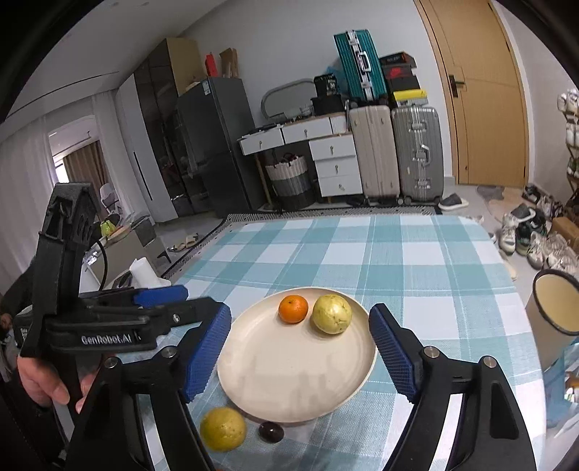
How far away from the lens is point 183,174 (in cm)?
228.4

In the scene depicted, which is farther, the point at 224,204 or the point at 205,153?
the point at 224,204

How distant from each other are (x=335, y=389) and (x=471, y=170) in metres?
2.26

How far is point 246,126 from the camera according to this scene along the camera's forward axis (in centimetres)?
190.0

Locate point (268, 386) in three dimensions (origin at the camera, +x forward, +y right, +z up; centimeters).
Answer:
(22.0, -3.6, -15.4)

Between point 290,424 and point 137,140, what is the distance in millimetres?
3400

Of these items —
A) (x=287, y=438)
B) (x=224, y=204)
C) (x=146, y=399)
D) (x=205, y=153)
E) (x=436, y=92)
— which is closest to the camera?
(x=287, y=438)

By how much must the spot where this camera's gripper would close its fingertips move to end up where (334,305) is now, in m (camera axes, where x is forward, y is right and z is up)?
(0.119, 0.039, -0.025)

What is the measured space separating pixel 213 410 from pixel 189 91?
235.5 centimetres

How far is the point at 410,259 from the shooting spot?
1.143 ft

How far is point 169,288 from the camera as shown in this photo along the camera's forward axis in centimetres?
19.9

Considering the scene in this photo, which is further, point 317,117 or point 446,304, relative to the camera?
point 317,117

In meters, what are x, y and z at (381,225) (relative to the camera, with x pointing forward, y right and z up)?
(0.468, 0.180, 0.057)

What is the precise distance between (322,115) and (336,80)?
1.031 feet

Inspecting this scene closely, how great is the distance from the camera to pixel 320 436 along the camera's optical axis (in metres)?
0.16

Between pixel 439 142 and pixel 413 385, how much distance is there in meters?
1.64

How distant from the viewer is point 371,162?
57.56 inches

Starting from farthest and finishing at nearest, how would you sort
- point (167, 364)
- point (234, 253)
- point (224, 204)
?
point (224, 204), point (234, 253), point (167, 364)

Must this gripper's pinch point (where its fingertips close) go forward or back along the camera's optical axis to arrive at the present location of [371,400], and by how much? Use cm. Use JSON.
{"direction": "forward", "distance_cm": 5.0}

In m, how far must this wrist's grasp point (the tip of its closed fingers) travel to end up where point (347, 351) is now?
0.14

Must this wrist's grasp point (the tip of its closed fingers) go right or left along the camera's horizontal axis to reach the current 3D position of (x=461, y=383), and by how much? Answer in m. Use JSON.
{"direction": "right", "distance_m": 0.058}

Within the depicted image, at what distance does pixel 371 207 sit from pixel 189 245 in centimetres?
158.7

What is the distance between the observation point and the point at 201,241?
186.6cm

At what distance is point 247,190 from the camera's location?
6.500 ft

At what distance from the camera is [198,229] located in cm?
222.2

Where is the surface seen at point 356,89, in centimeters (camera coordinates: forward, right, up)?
(123.2, 40.2, 113.9)

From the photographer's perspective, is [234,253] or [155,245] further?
[155,245]
